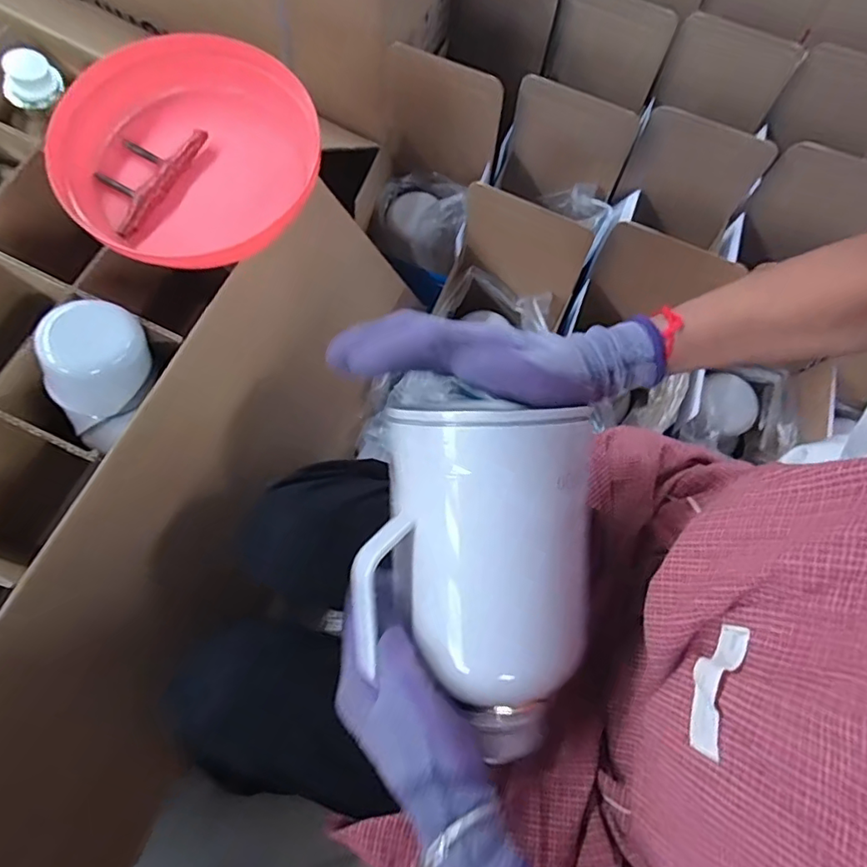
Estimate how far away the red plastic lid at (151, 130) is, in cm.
52.0
